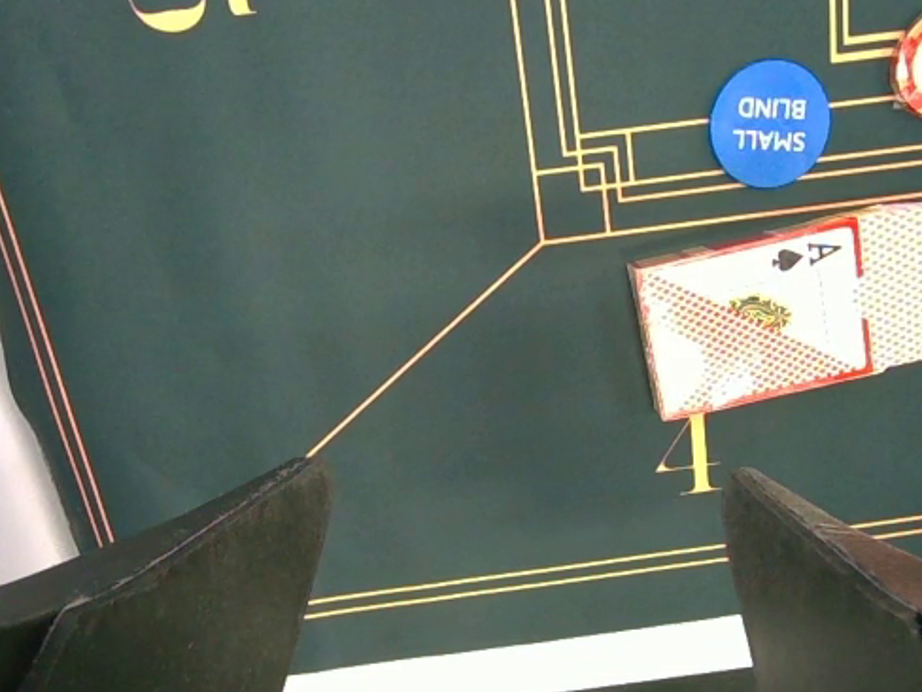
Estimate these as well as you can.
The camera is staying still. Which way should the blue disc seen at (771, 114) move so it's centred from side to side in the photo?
left

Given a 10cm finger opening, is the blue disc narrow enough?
yes

